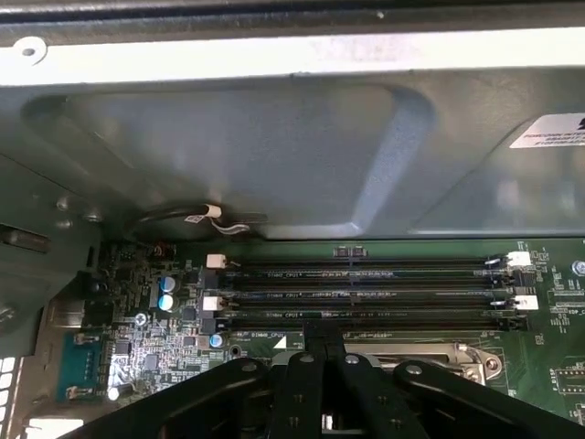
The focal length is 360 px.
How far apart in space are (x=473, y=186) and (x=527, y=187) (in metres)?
0.020

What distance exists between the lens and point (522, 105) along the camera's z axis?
0.246 ft

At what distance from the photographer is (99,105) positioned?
0.080 m

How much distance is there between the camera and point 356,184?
130 millimetres

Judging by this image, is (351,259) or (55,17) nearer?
(55,17)

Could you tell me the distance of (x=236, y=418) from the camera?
0.333 ft

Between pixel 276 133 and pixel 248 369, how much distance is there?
68mm

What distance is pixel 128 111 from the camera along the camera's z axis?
82 mm

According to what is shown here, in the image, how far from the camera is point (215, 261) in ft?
0.575

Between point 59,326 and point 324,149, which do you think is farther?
point 59,326

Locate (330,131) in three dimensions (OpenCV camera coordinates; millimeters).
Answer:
(10, -24, 93)

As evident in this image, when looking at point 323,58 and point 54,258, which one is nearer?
point 323,58

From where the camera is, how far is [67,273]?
142 mm

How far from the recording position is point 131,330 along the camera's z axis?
187 millimetres

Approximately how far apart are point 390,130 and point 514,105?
2.7 centimetres

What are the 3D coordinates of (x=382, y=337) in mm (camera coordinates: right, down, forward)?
(44, 56, 179)

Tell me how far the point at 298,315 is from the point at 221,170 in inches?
3.75

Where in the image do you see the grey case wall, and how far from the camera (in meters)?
(275, 137), 0.097 meters
